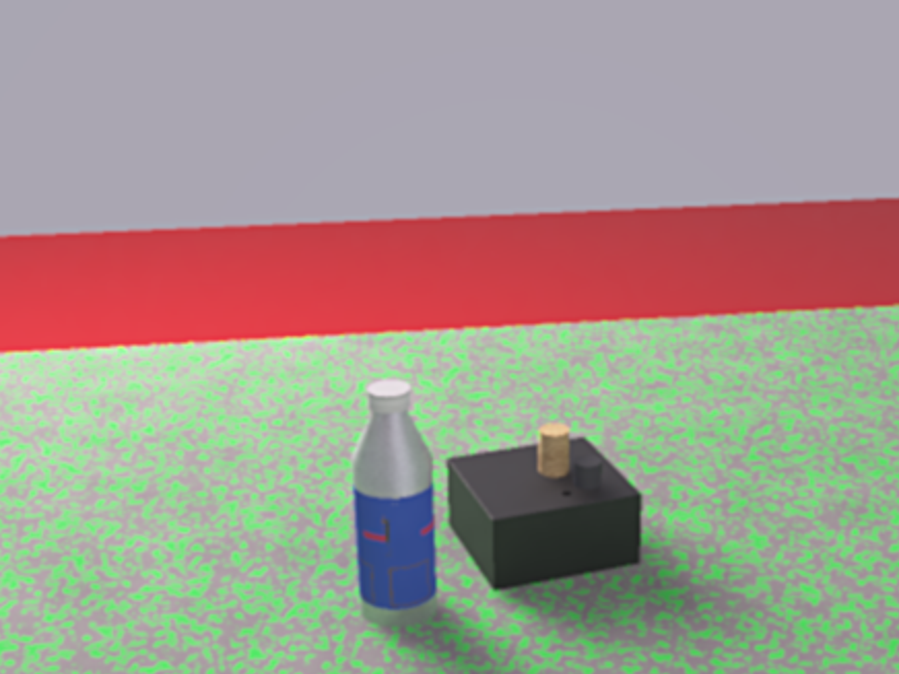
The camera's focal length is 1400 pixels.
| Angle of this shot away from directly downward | 70° |
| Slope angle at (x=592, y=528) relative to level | 90° |
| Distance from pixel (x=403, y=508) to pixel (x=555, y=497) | 14.4 centimeters |
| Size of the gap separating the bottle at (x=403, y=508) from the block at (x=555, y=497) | 4.5 centimeters |
